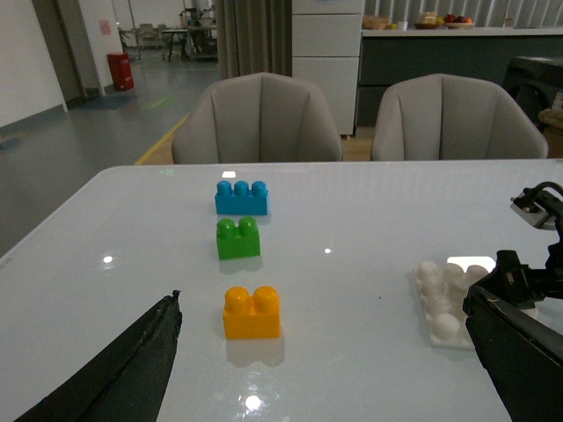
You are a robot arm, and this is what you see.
What translation, sideways and vertical only, points the jaws at the block at pixel x=251, y=316? Reply in plain English. Just 4.2 centimeters to the left and 21.8 centimeters down.
Going 8 centimeters along the direction the fingers point: short of the block at pixel x=251, y=316 still? Answer yes or no. Yes.
